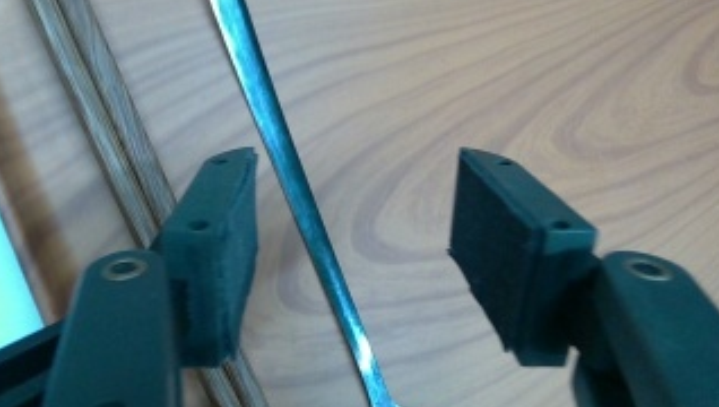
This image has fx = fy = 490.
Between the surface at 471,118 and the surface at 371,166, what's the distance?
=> Best guess: 4.4 cm.
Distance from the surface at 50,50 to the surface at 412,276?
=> approx 11.6 cm
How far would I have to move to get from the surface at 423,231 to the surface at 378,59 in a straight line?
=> Roughly 5.7 cm in a straight line.
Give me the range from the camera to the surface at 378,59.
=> 15.9 cm, roughly.
